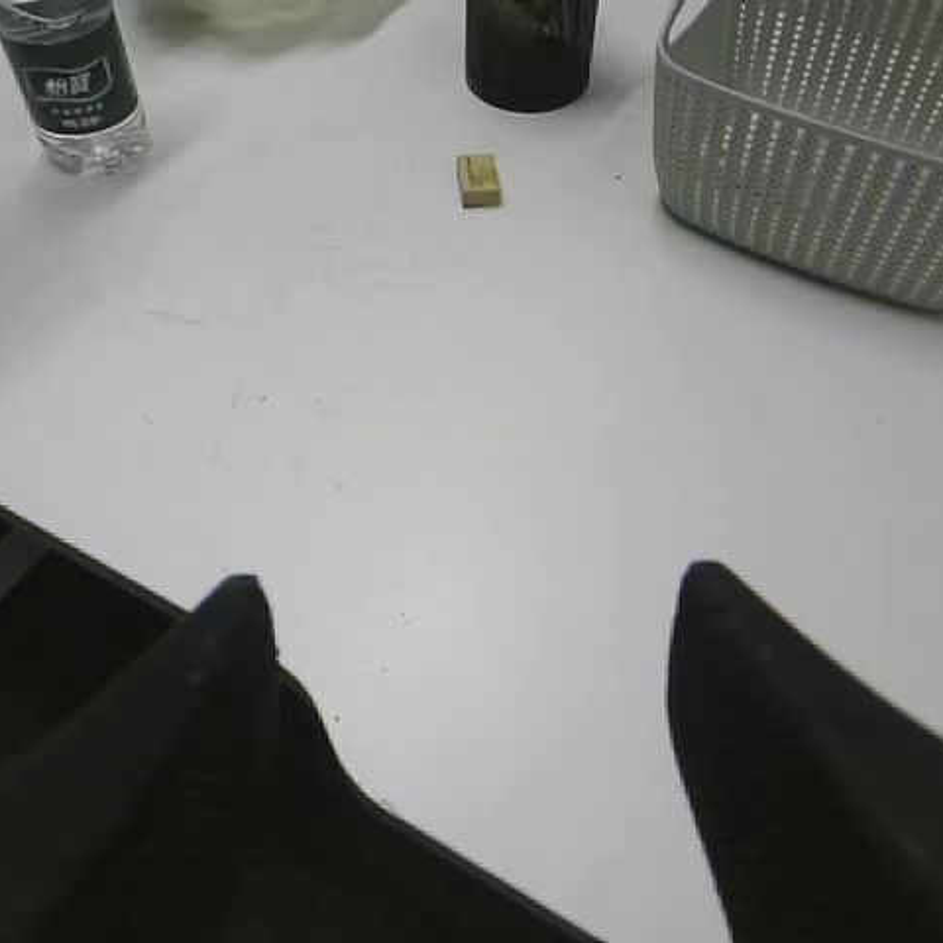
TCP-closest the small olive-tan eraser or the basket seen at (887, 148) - the basket
